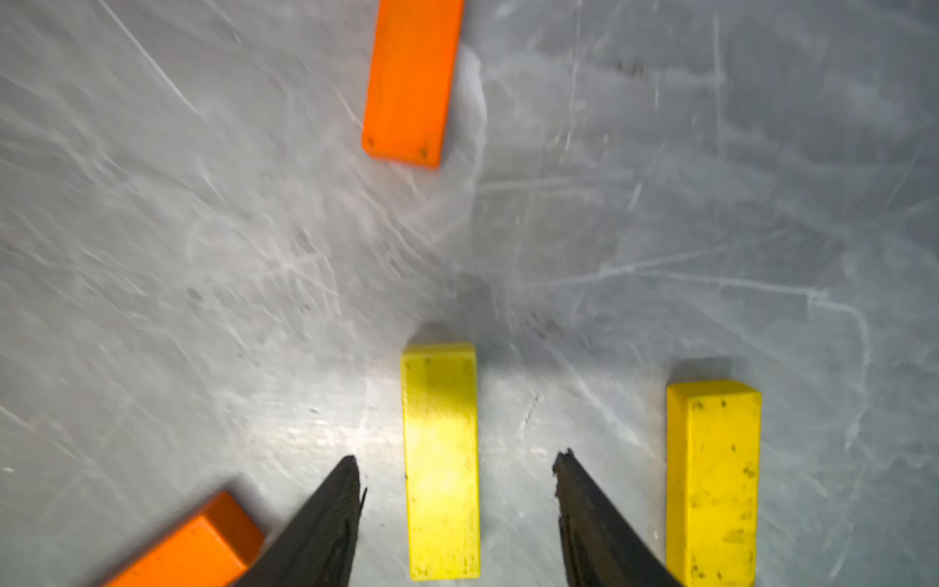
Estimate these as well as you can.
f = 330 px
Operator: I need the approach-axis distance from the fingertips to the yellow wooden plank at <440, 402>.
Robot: 3.3 cm
